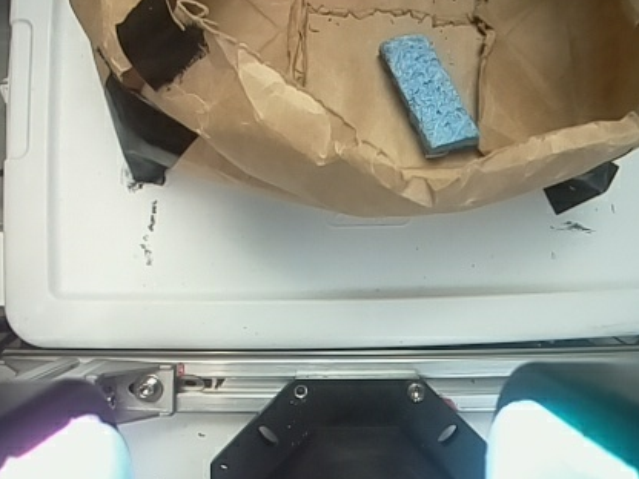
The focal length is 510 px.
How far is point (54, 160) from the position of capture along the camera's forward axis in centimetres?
28.4

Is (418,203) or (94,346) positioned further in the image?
(94,346)

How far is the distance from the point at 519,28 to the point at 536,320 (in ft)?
0.55

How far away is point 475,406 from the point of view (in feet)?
0.93

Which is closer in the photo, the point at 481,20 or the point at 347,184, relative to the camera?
the point at 347,184

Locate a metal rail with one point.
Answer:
[283, 378]

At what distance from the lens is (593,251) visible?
0.950 feet

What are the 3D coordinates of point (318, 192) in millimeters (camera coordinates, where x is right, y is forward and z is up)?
(0, 179, 16)

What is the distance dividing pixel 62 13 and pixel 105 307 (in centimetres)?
18.0

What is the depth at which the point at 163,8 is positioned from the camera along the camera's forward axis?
16.5 centimetres

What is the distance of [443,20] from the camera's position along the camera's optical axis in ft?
0.97

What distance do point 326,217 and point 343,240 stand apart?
0.02 metres

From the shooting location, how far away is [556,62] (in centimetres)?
29.2

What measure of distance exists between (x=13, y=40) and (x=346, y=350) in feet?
0.89

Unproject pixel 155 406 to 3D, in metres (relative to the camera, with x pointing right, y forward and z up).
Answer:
(-0.089, 0.270, -0.091)

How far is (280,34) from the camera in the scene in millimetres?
289

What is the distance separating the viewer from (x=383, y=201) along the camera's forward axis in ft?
0.58
